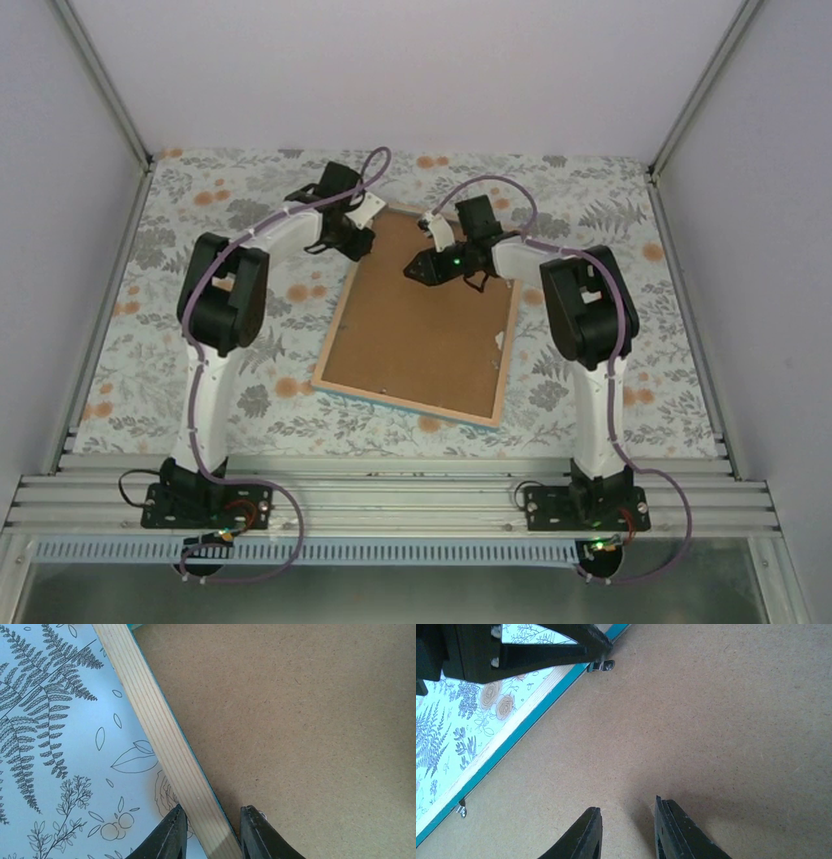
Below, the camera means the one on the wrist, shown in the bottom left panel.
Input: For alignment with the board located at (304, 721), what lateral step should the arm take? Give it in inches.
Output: Something like 1.8 in right.
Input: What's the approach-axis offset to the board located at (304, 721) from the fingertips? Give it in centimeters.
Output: 3.1 cm in the pointing direction.
